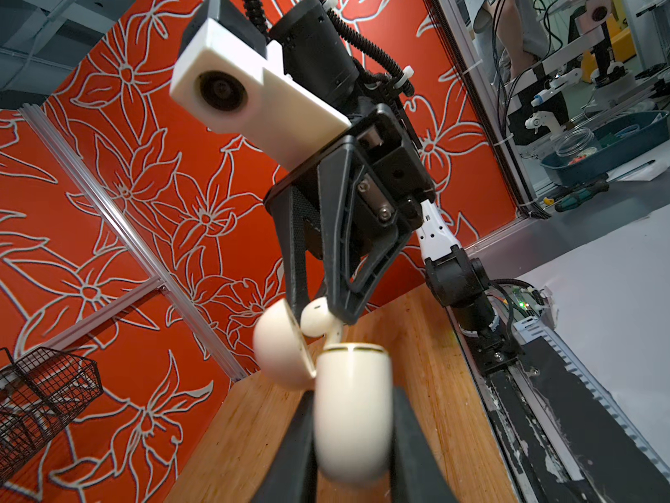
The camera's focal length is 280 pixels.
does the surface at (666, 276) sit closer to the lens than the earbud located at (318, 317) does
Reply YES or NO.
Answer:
NO
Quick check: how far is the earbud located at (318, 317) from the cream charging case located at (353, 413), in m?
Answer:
The earbud located at (318, 317) and the cream charging case located at (353, 413) are 0.053 m apart.
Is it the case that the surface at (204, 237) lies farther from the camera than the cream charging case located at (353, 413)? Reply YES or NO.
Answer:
YES
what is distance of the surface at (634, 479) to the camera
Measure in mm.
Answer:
Relative to the camera, the surface at (634, 479) sits at a depth of 242 mm.
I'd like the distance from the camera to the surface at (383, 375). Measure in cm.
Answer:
From the viewpoint of this photo, the surface at (383, 375) is 7.5 cm away.
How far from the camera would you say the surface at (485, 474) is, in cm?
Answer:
The range from the camera to the surface at (485, 474) is 31.6 cm.
